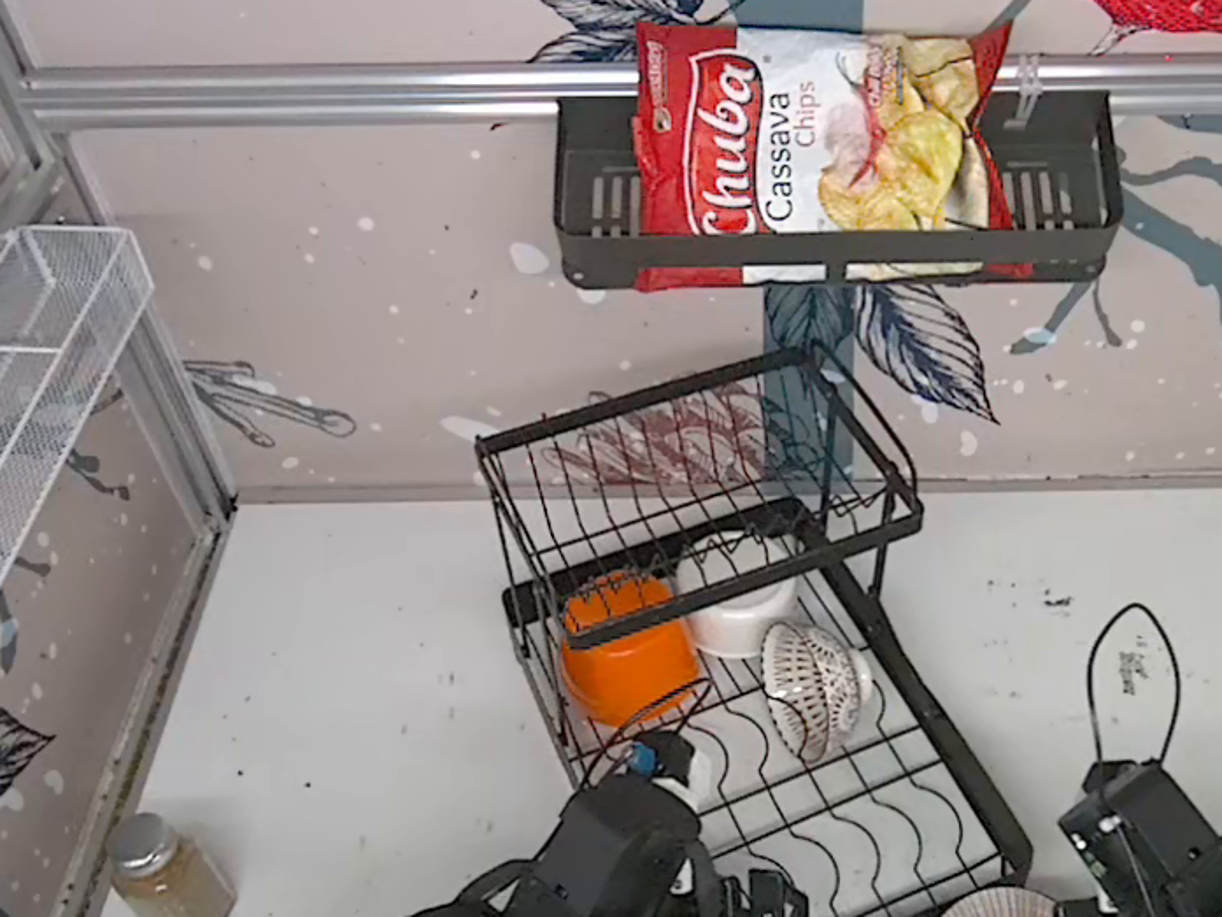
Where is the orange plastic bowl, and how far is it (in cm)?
(628, 651), 99.3 cm
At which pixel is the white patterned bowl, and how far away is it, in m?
(821, 684), 0.952 m
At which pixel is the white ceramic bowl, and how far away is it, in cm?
(747, 623), 104.9 cm
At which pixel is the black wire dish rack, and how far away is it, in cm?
(689, 597), 82.5 cm
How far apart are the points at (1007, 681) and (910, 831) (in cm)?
19.2
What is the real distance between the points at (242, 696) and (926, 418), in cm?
67.0
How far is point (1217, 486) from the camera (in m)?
1.257
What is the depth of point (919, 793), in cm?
99.6
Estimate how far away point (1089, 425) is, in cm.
123.0
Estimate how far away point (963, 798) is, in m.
0.991
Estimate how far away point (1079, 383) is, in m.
1.198
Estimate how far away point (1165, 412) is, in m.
1.223
